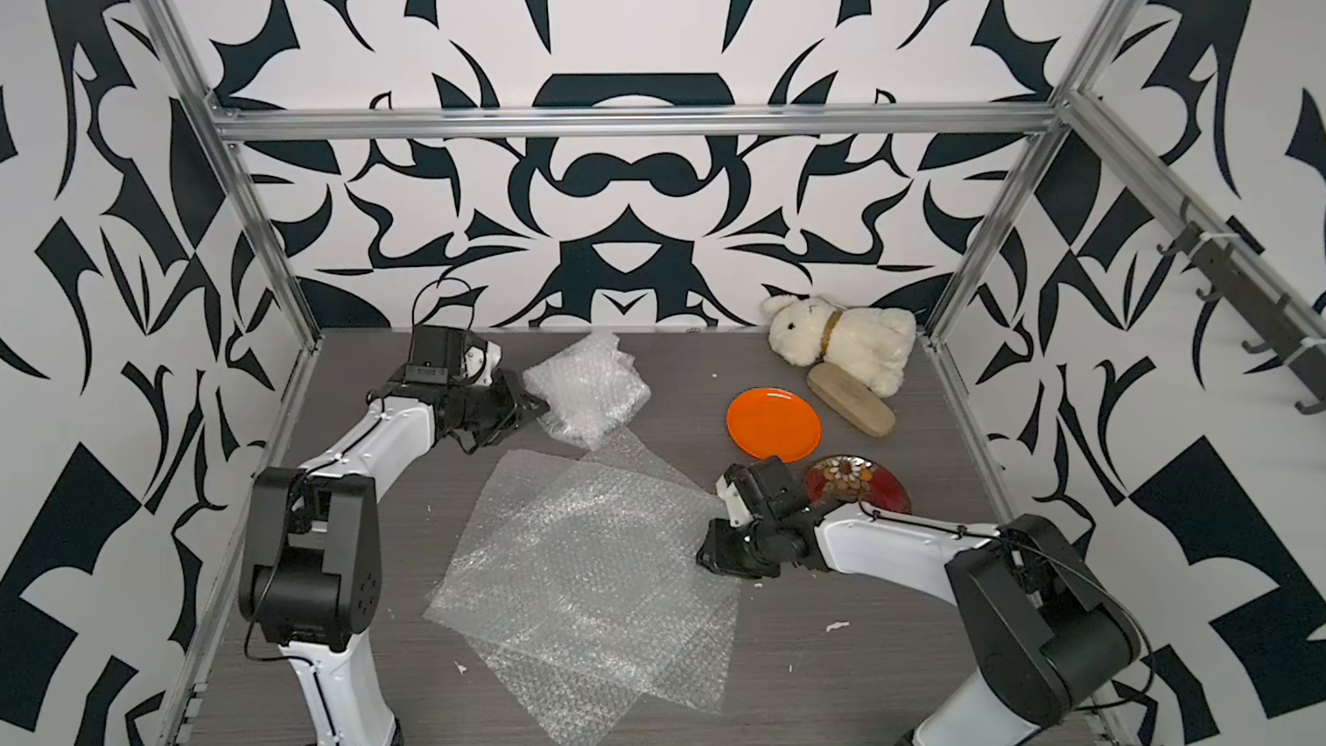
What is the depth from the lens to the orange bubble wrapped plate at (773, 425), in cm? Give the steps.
Opposite edges: (726, 425), (820, 425)
Physical span ≈ 15.3 cm
Span in pixels = 820 - 726 = 94 px
Focal length ≈ 660 px
Depth = focal length × physical span / span in pixels = 660 × 15.3 / 94 = 107.4 cm
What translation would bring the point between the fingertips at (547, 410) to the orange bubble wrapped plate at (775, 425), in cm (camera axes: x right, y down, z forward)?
36.3, 2.7, 14.4
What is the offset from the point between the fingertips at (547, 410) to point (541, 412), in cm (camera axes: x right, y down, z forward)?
-0.7, 0.3, -2.5
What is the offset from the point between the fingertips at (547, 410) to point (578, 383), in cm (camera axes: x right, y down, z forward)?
4.4, -3.8, -1.4
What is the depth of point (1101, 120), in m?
0.86
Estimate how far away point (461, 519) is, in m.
0.97
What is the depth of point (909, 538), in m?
0.57
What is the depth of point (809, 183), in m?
1.05
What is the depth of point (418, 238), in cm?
112.2
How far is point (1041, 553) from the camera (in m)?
0.50
